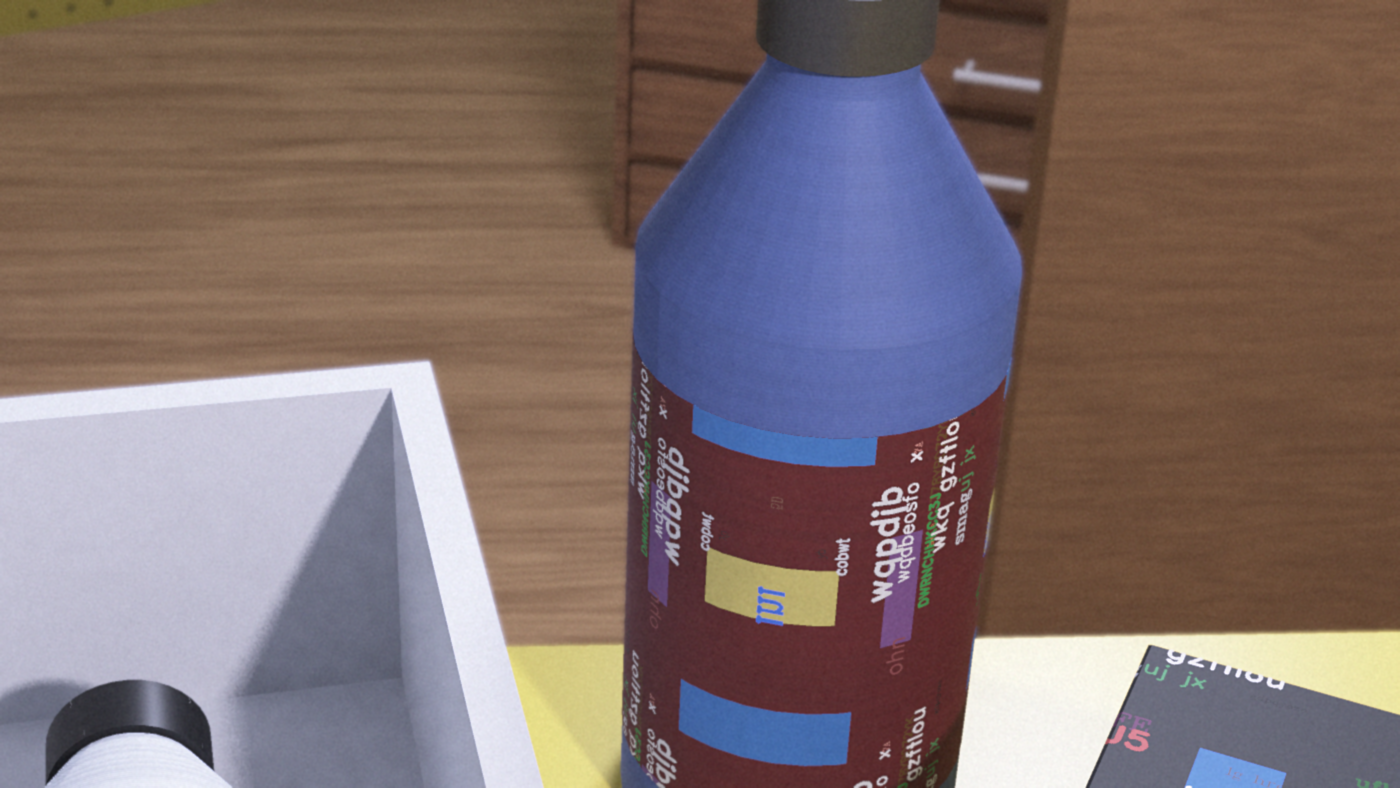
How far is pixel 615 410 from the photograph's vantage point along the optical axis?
7.149 feet

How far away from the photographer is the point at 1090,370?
1707 mm

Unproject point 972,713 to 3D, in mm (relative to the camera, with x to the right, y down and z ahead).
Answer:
(58, 68, 488)

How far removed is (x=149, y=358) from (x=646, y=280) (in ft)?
6.248

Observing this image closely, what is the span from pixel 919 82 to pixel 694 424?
69 millimetres

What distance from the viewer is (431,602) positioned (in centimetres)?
40.8

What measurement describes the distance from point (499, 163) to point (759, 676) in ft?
7.337

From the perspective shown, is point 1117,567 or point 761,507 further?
point 1117,567

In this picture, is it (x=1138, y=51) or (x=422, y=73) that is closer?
(x=1138, y=51)

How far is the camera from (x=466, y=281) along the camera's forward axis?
7.806 feet

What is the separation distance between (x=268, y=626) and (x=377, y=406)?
56mm

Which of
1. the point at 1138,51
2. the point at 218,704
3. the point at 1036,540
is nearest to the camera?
the point at 218,704

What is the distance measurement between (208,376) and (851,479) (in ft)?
6.164

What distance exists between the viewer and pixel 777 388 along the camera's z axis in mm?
381

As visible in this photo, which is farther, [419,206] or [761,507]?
[419,206]

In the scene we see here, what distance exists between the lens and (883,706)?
0.419 meters

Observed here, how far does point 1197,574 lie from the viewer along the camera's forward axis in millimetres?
1816

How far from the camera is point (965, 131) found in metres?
2.265

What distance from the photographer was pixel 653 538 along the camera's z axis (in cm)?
41.6

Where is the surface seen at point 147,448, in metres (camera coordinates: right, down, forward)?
(-0.106, 0.010, 0.442)

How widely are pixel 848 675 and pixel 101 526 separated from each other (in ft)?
0.492

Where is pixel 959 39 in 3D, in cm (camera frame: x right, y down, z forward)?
(25.0, -34.2, 221.8)

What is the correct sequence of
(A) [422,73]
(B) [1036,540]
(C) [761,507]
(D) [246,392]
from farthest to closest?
(A) [422,73] → (B) [1036,540] → (D) [246,392] → (C) [761,507]
